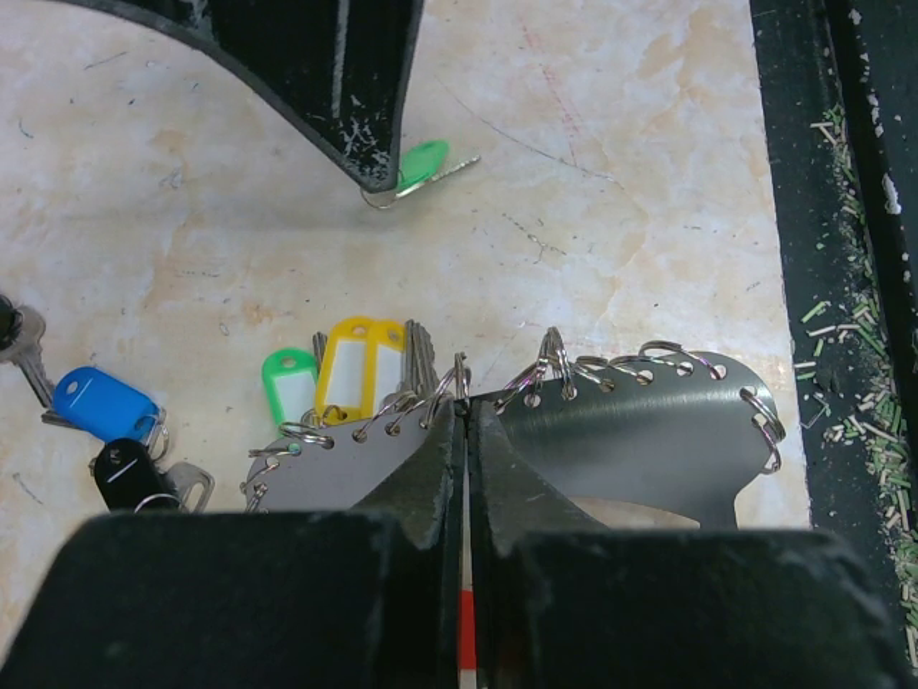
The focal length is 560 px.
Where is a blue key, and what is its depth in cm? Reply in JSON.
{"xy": [93, 401], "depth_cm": 22.0}
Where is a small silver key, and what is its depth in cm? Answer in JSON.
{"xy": [23, 352], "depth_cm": 23.7}
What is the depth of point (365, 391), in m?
0.201
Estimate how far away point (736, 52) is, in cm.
25.4
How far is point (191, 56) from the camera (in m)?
0.294
